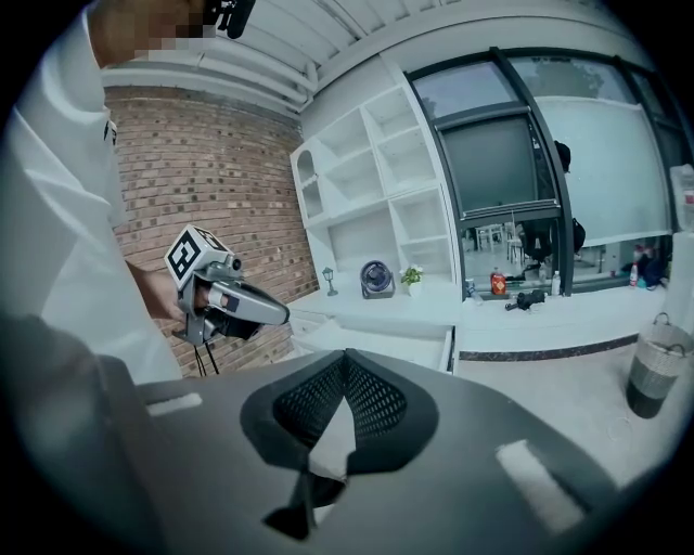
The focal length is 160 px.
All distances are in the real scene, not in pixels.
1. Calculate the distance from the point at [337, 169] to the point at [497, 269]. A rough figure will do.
Roughly 151 centimetres
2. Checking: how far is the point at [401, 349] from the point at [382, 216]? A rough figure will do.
Roughly 92 centimetres
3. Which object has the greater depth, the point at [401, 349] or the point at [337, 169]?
The point at [337, 169]
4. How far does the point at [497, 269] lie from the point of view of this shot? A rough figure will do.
Roughly 112 centimetres
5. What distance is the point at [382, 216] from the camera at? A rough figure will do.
Roughly 116 centimetres
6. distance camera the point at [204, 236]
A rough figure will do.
Roughly 18 centimetres
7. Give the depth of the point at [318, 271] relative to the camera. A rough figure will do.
Roughly 132 centimetres
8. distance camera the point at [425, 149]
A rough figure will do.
Roughly 81 centimetres
